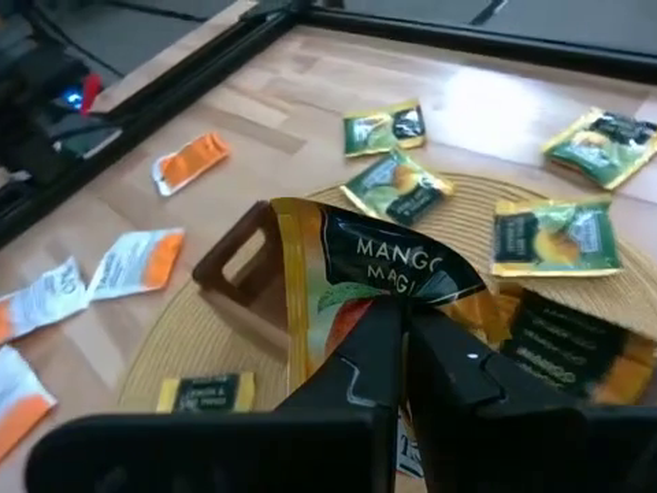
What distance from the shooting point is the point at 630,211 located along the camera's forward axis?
0.284 m

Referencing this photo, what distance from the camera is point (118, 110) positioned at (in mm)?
555

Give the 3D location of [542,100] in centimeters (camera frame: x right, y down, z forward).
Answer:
(18.9, -12.9, 37.6)

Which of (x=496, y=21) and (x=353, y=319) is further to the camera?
(x=496, y=21)

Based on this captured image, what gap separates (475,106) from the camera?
399mm

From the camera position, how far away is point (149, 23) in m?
3.256

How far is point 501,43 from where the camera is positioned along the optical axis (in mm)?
428

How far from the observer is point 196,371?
310 mm

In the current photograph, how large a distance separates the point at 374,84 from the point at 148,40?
309.4 cm

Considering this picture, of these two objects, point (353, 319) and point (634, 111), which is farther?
point (634, 111)

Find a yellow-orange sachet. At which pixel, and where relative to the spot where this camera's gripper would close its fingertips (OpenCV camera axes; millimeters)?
(368, 267), offset (-10, -13, -3)

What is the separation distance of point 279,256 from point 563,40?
0.329 metres

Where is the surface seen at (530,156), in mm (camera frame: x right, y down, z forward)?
(161, -71, 341)

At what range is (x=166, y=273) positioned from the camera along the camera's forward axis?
0.375m

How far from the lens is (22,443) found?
319mm

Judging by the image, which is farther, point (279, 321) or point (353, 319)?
point (279, 321)

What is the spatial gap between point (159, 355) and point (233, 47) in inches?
16.49

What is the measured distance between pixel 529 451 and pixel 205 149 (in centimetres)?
46.7
